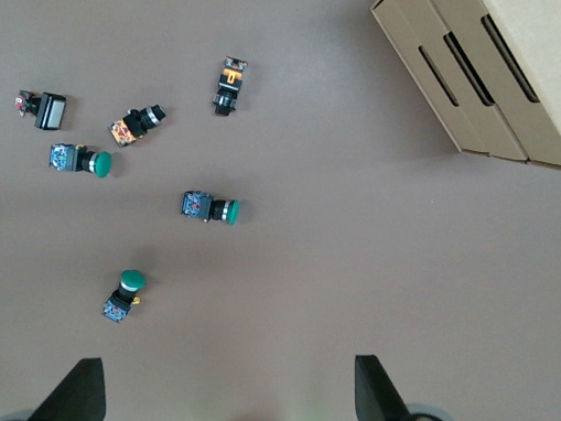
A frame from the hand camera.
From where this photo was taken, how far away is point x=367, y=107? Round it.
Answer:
0.61 m.
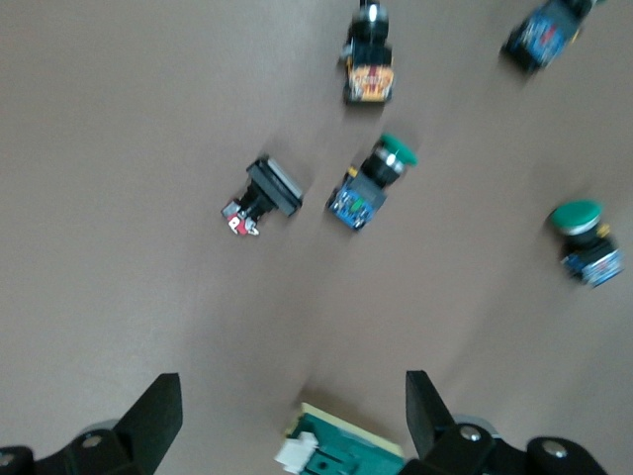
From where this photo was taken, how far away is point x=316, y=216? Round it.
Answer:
0.34 m.
